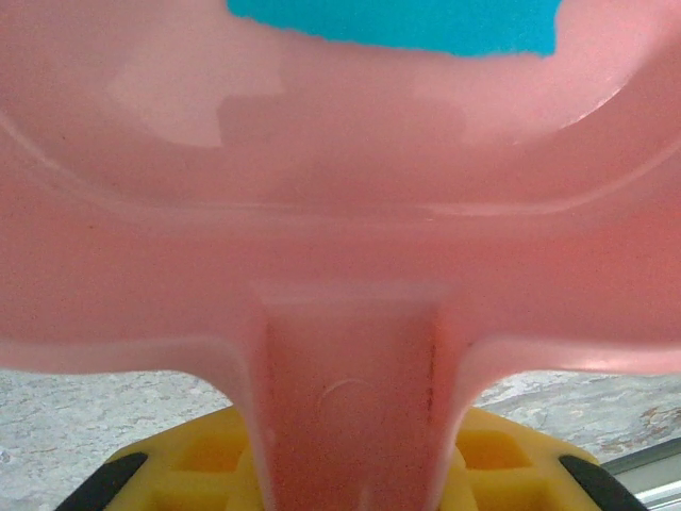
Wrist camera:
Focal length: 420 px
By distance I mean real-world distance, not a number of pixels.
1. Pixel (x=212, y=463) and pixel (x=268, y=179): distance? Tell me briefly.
As the crow flies, pixel (x=212, y=463) to pixel (x=268, y=179) is 5.0 cm.
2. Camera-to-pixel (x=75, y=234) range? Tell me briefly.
In camera coordinates, pixel (x=75, y=234) has a depth of 6.5 cm.
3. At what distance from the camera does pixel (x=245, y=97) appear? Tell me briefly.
Pixel (x=245, y=97) sits 7.0 cm from the camera.
